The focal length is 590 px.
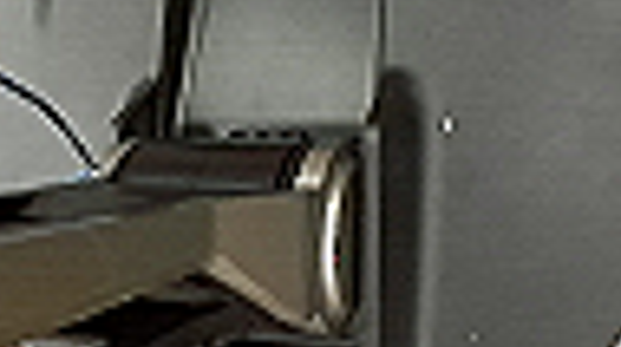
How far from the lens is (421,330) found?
1.297 feet

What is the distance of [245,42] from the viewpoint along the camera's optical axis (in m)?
0.501

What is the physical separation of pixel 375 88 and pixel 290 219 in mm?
155

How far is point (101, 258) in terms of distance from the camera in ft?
0.722

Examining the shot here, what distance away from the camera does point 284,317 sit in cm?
32.8

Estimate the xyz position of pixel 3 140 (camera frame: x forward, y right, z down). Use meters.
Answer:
(0.555, -0.285, -0.031)

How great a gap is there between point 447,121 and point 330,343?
6.83 inches

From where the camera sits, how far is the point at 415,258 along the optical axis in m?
0.399

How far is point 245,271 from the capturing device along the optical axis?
297mm

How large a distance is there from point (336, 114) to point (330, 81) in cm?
2.7

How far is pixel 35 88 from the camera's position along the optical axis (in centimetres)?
54.3

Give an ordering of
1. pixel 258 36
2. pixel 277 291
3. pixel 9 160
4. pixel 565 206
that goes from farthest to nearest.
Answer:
pixel 9 160 → pixel 258 36 → pixel 565 206 → pixel 277 291

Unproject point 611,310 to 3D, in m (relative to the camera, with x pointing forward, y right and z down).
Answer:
(0.366, 0.186, 0.085)

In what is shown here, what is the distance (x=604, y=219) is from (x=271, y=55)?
0.280 metres

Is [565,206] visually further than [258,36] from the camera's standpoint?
No

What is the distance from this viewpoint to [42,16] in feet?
1.784

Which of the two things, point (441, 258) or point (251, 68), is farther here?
point (251, 68)

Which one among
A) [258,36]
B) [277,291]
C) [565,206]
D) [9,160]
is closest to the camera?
[277,291]

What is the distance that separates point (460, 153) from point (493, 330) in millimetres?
116

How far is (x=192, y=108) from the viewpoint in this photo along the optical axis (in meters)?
0.514

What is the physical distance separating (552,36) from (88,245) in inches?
12.39

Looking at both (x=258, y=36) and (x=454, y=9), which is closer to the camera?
(x=454, y=9)

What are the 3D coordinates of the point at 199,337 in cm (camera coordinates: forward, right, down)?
(29.1, -5.3, 7.9)
